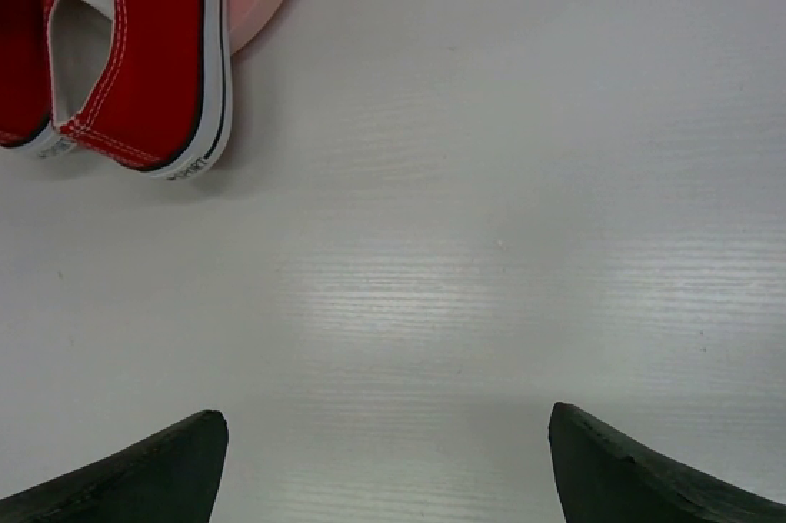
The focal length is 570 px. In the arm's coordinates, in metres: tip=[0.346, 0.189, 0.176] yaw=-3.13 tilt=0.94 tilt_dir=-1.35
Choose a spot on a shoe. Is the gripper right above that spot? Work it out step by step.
Shoe: pixel (140, 67)
Where the gripper would land: (477, 394)
Offset right in the picture ≈ -0.129 m
Offset up in the picture ≈ 0.146 m
Picture right, in the arm's axes = (cos(yaw), sin(yaw)) = (cos(-3.13), sin(-3.13)) = (-1.000, -0.012)
Picture up, in the arm's axes = (-sin(yaw), cos(yaw)) = (0.012, -1.000)
Move = offset right * picture right + offset up * picture up = -0.129 * (-1.000, -0.012) + 0.146 * (0.012, -1.000) = (0.131, -0.144) m
New position = tip + move = (0.346, 0.189) + (0.131, -0.144) = (0.477, 0.045) m
Length of the move = sqrt(0.131^2 + (-0.144)^2) = 0.195 m
Lined up (within 0.02 m)? 0.195 >= 0.02, so no
